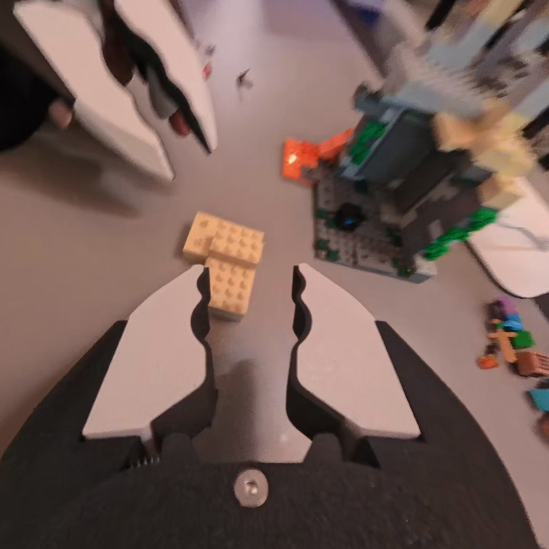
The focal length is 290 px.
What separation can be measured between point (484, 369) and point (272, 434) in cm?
17.7

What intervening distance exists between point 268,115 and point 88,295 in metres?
0.245

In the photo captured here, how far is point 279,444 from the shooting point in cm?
15.5

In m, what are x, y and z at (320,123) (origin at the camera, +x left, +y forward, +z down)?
(-0.046, 0.323, -0.162)

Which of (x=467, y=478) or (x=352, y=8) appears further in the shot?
(x=352, y=8)

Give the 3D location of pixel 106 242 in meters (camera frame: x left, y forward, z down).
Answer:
(0.110, 0.177, -0.020)

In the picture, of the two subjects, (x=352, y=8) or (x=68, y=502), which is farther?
(x=352, y=8)

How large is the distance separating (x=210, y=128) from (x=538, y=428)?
12.10 inches

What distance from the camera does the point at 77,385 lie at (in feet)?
0.217

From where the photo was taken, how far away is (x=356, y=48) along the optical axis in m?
0.445

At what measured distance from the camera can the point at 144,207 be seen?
200 millimetres

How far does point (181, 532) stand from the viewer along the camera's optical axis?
4.1cm

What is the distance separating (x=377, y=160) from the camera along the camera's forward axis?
266 mm

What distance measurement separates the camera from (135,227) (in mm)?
190

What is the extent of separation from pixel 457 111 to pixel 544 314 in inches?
8.21

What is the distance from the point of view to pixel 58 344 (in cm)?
14.1

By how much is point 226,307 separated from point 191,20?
0.365m

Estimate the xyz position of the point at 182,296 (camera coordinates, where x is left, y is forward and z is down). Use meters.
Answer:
(0.034, 0.102, 0.008)

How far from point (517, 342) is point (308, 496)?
0.883 ft

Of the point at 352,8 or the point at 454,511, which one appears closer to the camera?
the point at 454,511

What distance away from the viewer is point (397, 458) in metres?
0.058
